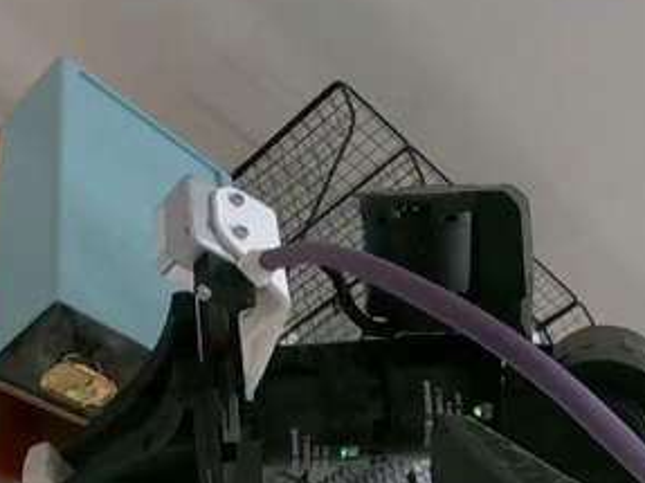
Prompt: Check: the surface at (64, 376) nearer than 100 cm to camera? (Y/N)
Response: Y.

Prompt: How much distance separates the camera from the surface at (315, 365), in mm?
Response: 376 mm.

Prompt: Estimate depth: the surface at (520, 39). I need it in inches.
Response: 31.8 in.

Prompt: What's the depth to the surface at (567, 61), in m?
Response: 0.828 m.

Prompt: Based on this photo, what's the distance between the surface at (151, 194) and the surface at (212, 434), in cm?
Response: 23.8 cm.

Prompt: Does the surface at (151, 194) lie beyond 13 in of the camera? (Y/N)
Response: Y.

